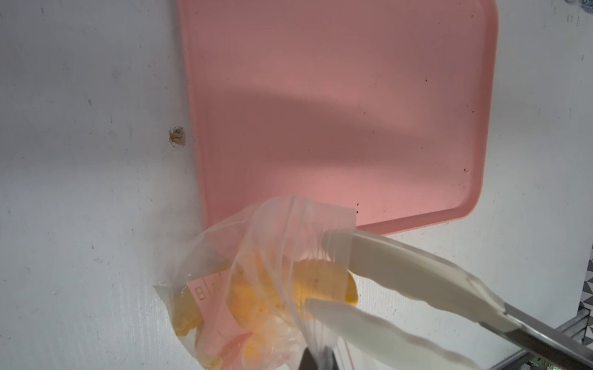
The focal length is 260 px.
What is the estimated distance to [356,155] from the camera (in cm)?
23.6

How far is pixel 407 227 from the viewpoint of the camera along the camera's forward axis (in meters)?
0.264

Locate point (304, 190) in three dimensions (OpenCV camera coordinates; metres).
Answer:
(0.008, 0.005, 0.216)

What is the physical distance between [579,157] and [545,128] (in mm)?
145

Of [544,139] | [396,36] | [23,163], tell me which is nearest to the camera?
[23,163]

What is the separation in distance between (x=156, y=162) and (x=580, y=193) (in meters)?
0.687

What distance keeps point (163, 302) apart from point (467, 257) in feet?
1.162

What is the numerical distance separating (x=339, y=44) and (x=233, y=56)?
89 millimetres

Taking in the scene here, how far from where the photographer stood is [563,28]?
0.367 metres

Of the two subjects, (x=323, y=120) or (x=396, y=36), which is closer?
(x=323, y=120)

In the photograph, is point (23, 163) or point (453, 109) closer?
point (23, 163)

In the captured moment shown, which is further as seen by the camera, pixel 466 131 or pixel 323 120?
pixel 466 131

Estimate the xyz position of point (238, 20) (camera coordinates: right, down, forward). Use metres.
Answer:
(-0.038, -0.103, 0.185)

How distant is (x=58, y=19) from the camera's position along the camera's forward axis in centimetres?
15.0

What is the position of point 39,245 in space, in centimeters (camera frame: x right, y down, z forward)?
(-14.7, 3.3, 15.0)

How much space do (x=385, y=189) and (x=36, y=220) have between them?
0.259m

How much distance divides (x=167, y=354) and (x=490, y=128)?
40.6 cm

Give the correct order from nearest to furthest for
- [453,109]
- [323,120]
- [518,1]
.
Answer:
[323,120] → [453,109] → [518,1]

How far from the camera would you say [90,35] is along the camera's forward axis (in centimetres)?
15.5

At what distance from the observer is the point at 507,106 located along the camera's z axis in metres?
0.330

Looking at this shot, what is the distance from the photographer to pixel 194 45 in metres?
0.175

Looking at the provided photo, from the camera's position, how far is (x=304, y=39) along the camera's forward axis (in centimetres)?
20.6

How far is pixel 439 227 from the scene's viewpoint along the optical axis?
298 millimetres
